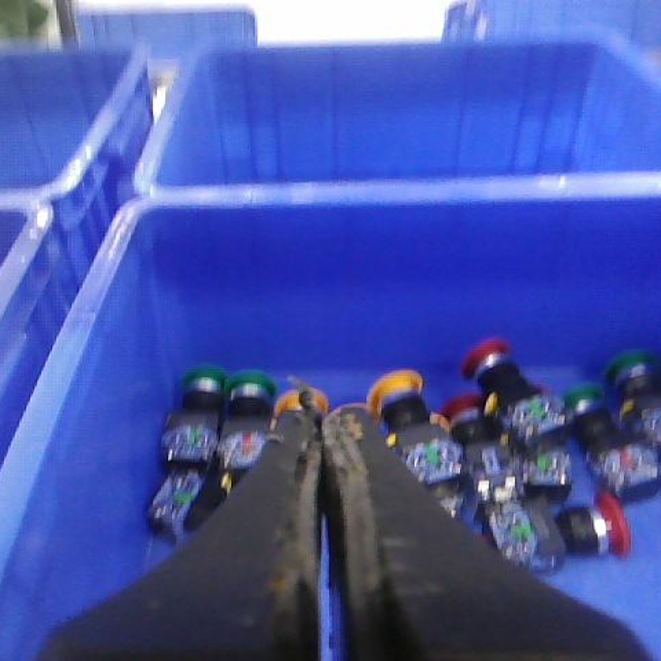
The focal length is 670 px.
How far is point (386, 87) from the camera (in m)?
0.71
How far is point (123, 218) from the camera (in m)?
0.42
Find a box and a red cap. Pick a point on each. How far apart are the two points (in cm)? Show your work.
Box: at (508, 113), depth ≈ 72.4 cm
Red cap: at (493, 344), depth ≈ 46.2 cm
Difference across the image ≈ 24.4 cm
Depth difference = 72.4 − 46.2 = 26.2 cm
Distance = √(difference across the image² + depth difference²) = √(24.4² + 26.2²) = 35.8 cm
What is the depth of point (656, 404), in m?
0.46
